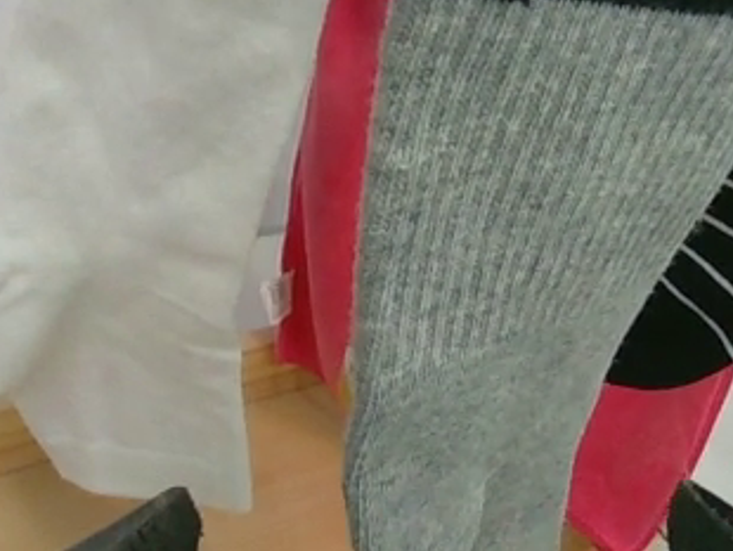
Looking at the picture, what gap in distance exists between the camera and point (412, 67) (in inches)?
4.20

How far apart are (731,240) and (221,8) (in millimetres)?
134

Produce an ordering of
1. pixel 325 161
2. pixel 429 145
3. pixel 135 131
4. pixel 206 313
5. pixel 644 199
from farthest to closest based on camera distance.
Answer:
pixel 325 161 > pixel 206 313 > pixel 135 131 > pixel 644 199 > pixel 429 145

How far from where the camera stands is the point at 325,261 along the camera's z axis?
0.495m

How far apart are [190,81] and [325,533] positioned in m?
0.333

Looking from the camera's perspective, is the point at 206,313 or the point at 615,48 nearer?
the point at 615,48

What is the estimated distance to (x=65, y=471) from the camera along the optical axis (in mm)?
312

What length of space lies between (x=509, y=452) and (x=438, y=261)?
6.3 centimetres

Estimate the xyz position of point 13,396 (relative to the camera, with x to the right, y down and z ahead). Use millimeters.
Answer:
(-110, 38, 295)

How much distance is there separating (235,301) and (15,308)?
6.1cm

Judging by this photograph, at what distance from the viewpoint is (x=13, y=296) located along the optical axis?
262 mm

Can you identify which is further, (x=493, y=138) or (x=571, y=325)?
(x=571, y=325)

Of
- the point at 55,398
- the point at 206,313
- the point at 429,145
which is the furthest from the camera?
the point at 55,398

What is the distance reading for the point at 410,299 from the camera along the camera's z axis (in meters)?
0.118

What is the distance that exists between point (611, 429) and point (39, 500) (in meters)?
0.300

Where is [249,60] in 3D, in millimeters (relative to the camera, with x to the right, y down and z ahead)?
(-26, -48, 221)

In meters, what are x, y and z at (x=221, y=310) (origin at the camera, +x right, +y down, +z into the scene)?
(-0.040, 0.010, 0.262)

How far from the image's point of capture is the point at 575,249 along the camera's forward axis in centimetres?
13.4

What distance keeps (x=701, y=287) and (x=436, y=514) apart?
0.406ft

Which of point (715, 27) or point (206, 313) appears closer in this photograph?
point (715, 27)

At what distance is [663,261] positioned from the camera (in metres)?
0.156

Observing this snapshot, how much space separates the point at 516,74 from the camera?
112 millimetres

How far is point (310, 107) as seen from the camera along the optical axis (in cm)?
46.4
